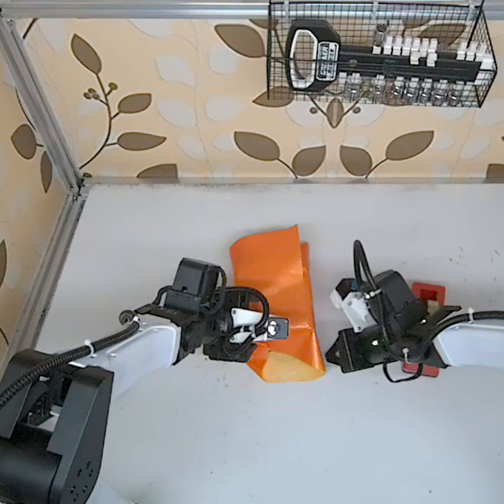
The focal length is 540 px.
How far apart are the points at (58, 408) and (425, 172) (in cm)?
95.0
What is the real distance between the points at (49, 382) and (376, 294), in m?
0.437
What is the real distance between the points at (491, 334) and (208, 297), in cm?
37.8
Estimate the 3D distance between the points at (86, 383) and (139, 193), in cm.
80.8
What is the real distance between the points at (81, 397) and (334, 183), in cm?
87.1
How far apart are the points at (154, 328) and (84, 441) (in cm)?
18.6
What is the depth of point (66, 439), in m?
0.455
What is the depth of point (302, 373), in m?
0.928
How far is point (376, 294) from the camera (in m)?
0.775
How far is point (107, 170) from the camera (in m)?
1.254
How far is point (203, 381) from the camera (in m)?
0.933
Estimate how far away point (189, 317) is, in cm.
70.2
